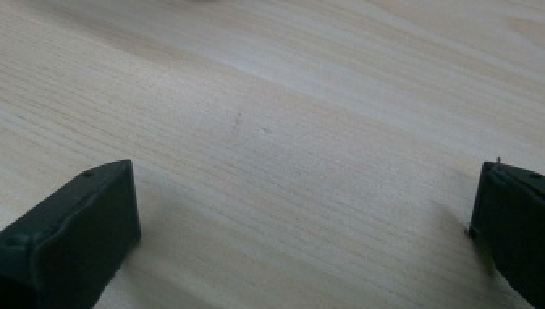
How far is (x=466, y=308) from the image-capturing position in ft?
0.303

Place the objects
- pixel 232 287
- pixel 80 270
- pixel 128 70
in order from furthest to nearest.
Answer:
pixel 128 70 > pixel 232 287 > pixel 80 270

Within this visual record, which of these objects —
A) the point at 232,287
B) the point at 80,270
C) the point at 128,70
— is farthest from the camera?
the point at 128,70

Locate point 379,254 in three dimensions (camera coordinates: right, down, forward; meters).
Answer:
(0.030, 0.028, 0.098)

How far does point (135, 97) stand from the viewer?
12.0 centimetres

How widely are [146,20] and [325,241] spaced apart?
10.7 centimetres

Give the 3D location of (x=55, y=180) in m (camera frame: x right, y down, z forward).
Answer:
(-0.066, 0.008, 0.107)

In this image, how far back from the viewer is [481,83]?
12.4 centimetres

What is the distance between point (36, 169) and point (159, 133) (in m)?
0.039

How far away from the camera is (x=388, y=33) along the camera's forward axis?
134mm

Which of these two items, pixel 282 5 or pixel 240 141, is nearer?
pixel 240 141

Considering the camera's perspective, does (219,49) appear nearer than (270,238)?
No

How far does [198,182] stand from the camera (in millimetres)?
107

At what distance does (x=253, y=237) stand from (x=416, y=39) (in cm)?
9.6

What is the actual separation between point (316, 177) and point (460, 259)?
46mm

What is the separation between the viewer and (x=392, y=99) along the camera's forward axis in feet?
0.397

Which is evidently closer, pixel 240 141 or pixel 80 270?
pixel 80 270

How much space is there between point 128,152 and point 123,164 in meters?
0.035

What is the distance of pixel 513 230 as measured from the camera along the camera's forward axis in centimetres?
7.4

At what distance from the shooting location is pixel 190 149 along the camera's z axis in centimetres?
11.2

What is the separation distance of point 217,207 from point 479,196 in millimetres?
69

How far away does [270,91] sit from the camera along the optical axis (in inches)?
4.80

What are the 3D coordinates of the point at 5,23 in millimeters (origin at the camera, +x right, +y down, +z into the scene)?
(-104, -51, 135)
